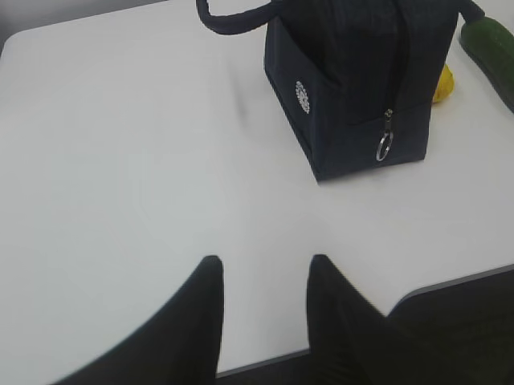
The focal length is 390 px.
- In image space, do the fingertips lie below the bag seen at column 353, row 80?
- yes
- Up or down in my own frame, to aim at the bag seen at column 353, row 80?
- up
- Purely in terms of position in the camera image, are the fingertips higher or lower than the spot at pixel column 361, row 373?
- higher
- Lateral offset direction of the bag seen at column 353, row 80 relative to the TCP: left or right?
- right
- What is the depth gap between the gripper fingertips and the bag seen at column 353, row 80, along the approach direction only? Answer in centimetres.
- 23.0 cm
